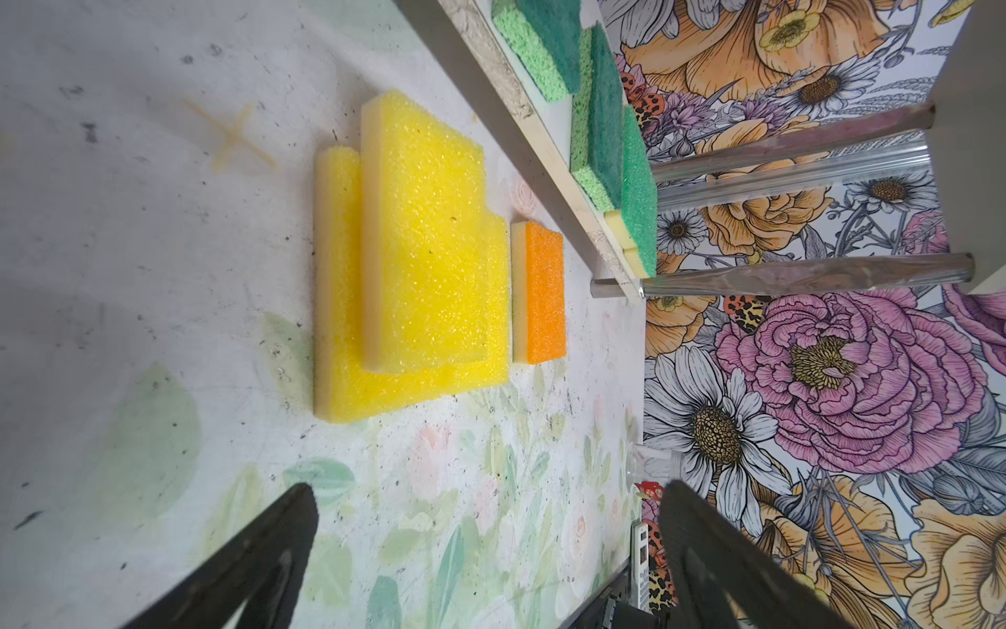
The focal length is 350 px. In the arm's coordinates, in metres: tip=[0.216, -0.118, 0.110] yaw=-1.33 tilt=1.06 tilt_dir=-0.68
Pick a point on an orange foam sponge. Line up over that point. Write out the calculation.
Orange foam sponge: pixel (536, 245)
Spot straight below the gripper: (289, 443)
Error right in the image ≈ 0.190 m
Error up in the image ≈ 0.117 m
Image right, in the arm's axes = (cos(yaw), sin(yaw)) = (cos(-1.33), sin(-1.33)) = (0.238, -0.971)
Image up, in the arm's axes = (-sin(yaw), cos(yaw)) = (0.971, 0.238)
Move = error right × image right + error up × image up = 0.190 × (0.238, -0.971) + 0.117 × (0.971, 0.238) = (0.159, -0.157) m
New position = tip + move = (0.216, -0.118) + (0.159, -0.157) = (0.375, -0.275) m
Length of the move = √(0.159² + (-0.157)²) = 0.223 m
Lined up before the move (within 0.02 m)? 0.223 ≥ 0.02, so no
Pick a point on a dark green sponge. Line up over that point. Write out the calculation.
Dark green sponge: pixel (539, 24)
Spot straight below the gripper: (289, 443)
Error right in the image ≈ 0.072 m
Error up in the image ≈ 0.191 m
Image right, in the arm's axes = (cos(yaw), sin(yaw)) = (cos(-1.33), sin(-1.33)) = (0.238, -0.971)
Image up, in the arm's axes = (-sin(yaw), cos(yaw)) = (0.971, 0.238)
Move = error right × image right + error up × image up = 0.072 × (0.238, -0.971) + 0.191 × (0.971, 0.238) = (0.203, -0.024) m
New position = tip + move = (0.216, -0.118) + (0.203, -0.024) = (0.419, -0.142) m
Length of the move = √(0.203² + (-0.024)²) = 0.204 m
Lined up before the move (within 0.02 m)? 0.204 ≥ 0.02, so no
